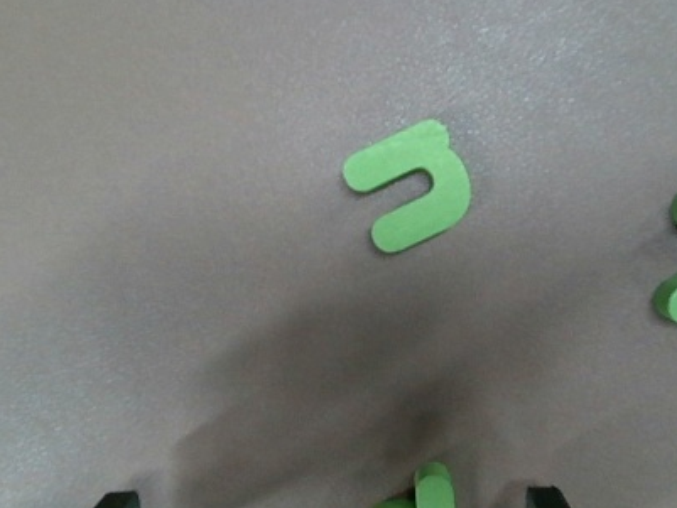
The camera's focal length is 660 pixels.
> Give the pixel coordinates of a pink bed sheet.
not in frame
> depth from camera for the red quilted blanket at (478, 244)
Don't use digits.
not in the image
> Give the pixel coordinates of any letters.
(449, 188)
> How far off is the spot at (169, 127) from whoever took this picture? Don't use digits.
one hundred fifty millimetres
